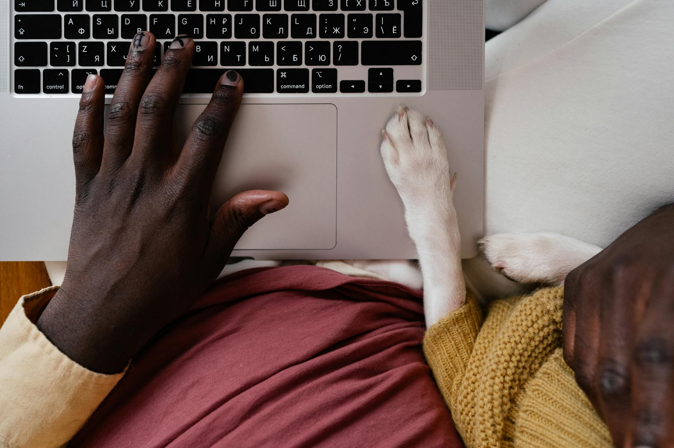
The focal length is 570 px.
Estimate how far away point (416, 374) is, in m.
0.414
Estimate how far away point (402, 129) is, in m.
0.388
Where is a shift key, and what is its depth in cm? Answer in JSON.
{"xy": [391, 52], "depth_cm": 38.5}
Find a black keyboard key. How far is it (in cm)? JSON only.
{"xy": [213, 75], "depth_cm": 38.5}
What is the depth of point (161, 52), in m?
0.382
